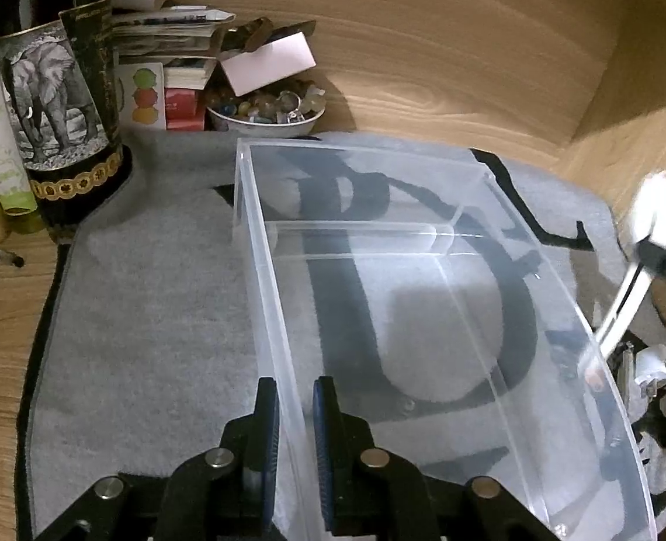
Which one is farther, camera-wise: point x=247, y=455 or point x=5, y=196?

point x=5, y=196

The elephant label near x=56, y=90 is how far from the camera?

It's about 4.8 in away.

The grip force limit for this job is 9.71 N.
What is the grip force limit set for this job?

9.71 N

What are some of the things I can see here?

Clear plastic bin, grey cloth, elephant-print container, bowl of small items, stacked papers

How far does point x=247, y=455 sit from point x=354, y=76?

Close to 14.7 in.

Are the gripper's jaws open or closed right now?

The gripper is open, with a gap between its two jaws.

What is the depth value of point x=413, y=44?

The depth is 12.8 in.

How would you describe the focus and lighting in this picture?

Indoor light, slightly soft and grainy

